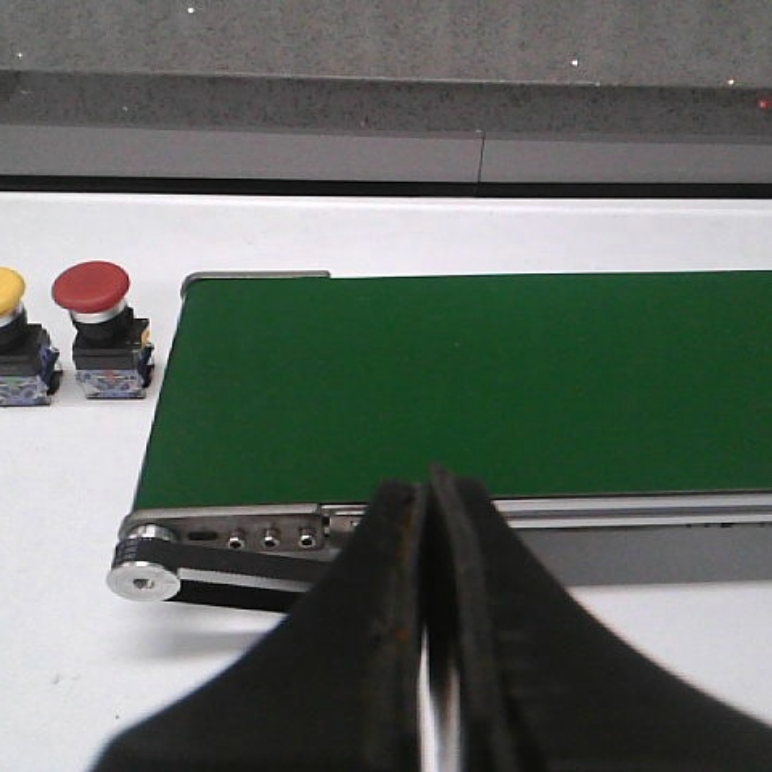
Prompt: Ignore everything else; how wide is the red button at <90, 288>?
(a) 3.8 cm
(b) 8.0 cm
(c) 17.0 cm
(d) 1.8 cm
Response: a

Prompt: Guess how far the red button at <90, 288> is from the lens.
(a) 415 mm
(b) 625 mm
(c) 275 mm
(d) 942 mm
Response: a

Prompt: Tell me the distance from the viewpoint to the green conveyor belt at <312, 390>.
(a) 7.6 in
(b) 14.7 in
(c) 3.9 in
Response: b

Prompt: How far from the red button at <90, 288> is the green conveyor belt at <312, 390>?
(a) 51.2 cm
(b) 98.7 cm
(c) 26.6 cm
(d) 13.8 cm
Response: d

